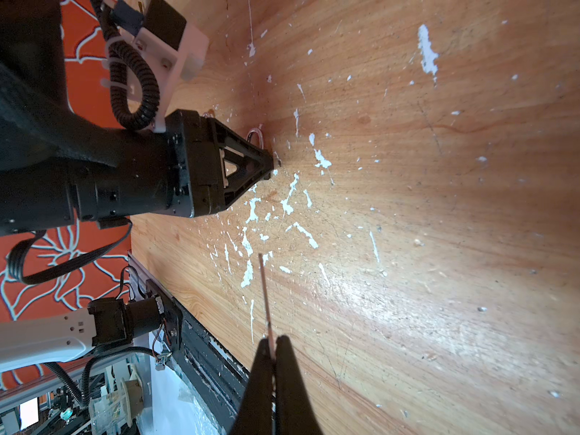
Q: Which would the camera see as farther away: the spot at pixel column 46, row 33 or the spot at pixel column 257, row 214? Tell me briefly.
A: The spot at pixel column 257, row 214, I'd say.
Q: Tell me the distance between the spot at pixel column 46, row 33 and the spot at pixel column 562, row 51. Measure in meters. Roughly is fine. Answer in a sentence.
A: The distance is about 0.21 meters.
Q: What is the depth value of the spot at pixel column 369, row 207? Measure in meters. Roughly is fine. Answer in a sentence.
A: The camera is 0.18 meters from the spot at pixel column 369, row 207.
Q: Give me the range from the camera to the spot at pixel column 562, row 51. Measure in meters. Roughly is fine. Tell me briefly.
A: Maybe 0.11 meters.
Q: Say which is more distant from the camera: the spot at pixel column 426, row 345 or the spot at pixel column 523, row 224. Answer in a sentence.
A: The spot at pixel column 426, row 345 is the more distant one.
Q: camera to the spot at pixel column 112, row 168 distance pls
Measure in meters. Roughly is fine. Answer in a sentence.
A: It's 0.14 meters away.
